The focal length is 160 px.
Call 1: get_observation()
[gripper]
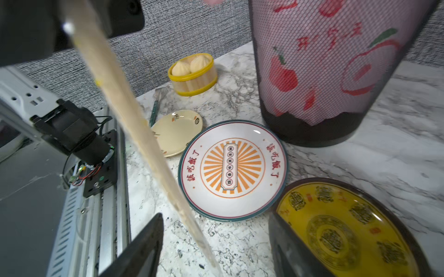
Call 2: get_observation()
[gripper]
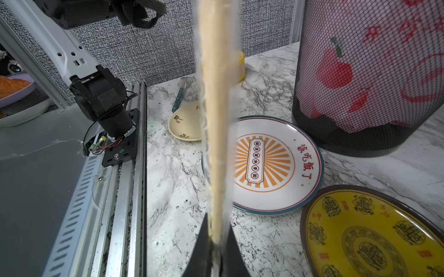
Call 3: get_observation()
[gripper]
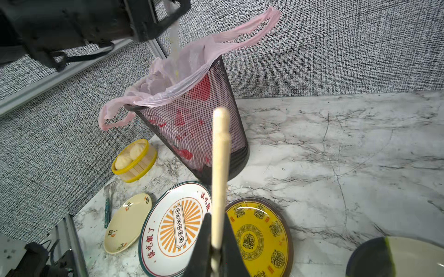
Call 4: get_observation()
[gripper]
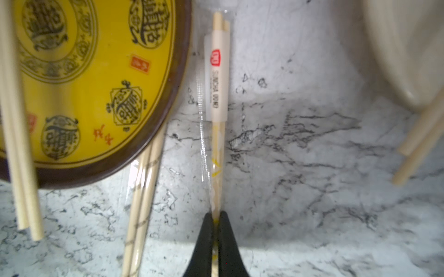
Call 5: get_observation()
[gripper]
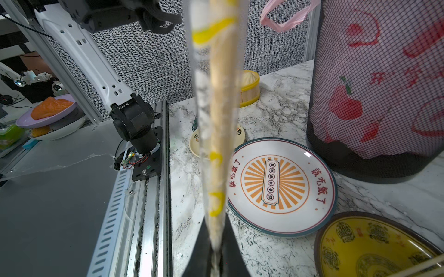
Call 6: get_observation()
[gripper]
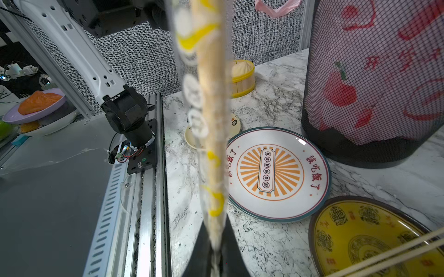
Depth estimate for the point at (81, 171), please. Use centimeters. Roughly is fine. 42 cm
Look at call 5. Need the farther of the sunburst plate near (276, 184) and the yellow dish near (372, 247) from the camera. the sunburst plate
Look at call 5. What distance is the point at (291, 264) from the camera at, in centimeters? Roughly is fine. 21 cm
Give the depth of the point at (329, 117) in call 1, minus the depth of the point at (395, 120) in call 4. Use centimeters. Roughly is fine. 17 cm
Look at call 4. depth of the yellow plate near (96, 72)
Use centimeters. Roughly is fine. 8 cm
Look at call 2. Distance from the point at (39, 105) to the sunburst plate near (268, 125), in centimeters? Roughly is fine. 79 cm
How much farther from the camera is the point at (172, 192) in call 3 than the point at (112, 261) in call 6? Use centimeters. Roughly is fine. 20 cm
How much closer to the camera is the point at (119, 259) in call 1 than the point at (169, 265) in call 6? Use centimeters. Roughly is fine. 17 cm
